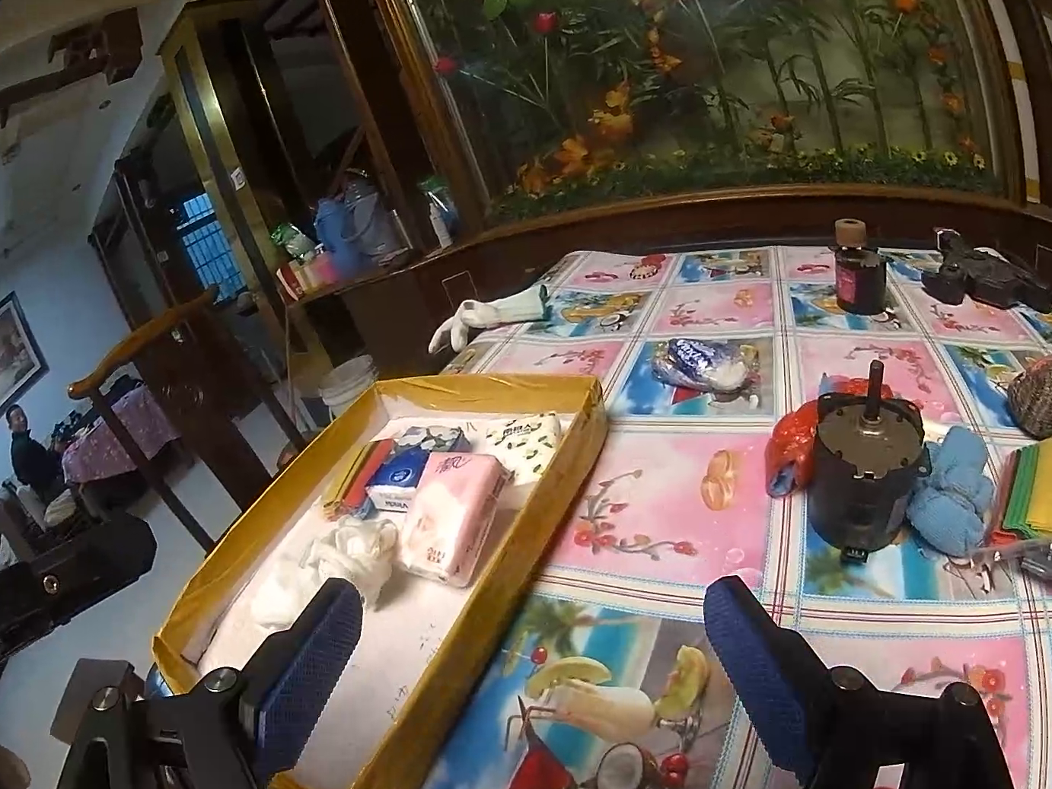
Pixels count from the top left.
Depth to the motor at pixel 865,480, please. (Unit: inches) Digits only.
6.8

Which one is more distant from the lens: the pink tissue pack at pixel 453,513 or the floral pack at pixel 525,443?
floral pack

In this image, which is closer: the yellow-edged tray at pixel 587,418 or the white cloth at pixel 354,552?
white cloth

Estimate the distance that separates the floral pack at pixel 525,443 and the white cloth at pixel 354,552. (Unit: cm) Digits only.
13.2

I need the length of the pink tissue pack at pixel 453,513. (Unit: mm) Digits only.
76

